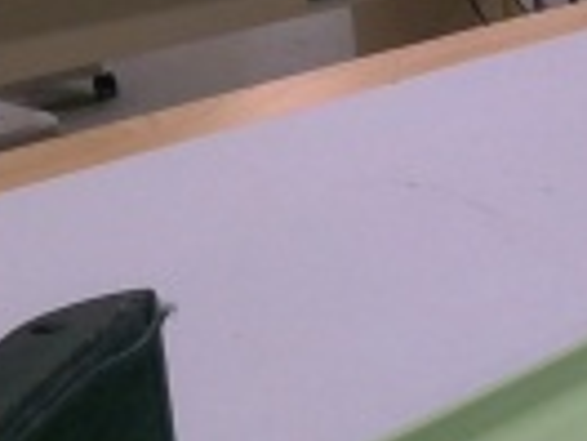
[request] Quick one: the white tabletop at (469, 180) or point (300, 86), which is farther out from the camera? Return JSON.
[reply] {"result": "point (300, 86)"}
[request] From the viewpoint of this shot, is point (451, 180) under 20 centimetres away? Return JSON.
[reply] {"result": false}
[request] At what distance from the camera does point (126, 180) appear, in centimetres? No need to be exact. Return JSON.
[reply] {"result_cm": 40}
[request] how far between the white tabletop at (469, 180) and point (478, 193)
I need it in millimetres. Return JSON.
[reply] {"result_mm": 12}
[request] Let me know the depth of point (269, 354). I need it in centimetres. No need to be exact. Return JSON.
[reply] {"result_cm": 29}
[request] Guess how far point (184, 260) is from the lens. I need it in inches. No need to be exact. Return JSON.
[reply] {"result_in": 13}
